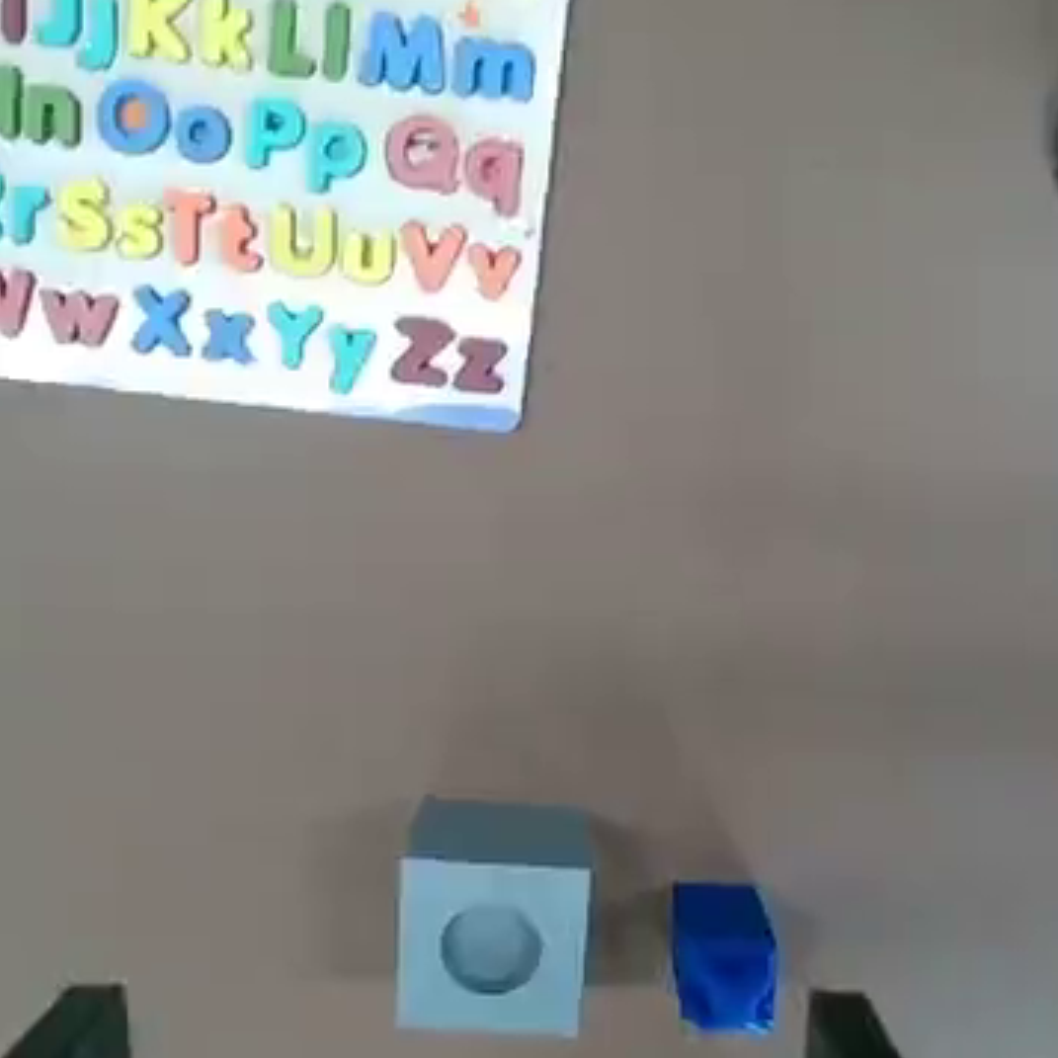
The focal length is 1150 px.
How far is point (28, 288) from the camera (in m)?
0.57
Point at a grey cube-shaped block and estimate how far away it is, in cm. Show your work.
Pixel: (493, 878)
Edge pixels: (486, 1029), (502, 805)
Span in the image = sqrt((502 - 486)^2 + (1029 - 805)^2) = 225 px
True span ≈ 11.4 cm
Depth = focal length * true span / span in the image = 1150 * 11.4 / 225 = 58.3 cm
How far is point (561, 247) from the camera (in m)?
0.56
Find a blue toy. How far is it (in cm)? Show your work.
Pixel: (724, 961)
Edge pixels: (674, 958), (774, 958)
Span in the image = 774 - 674 = 100 px
True span ≈ 5.0 cm
Depth = focal length * true span / span in the image = 1150 * 5.0 / 100 = 57.5 cm
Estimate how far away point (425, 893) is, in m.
0.55
